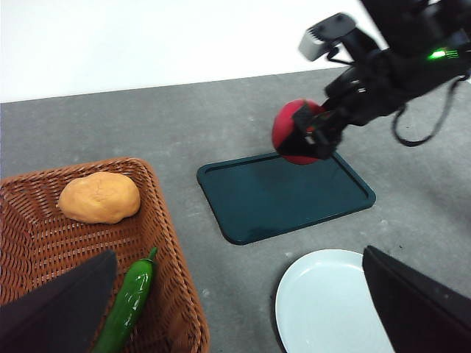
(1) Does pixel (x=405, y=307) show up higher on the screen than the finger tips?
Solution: No.
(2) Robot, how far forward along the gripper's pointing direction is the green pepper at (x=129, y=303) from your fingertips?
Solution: 17.1 cm more.
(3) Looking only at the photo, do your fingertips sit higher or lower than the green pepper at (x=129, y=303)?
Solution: The fingertips are higher in the photo.
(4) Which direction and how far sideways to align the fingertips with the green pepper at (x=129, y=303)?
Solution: From here, 11.5 cm to the left.
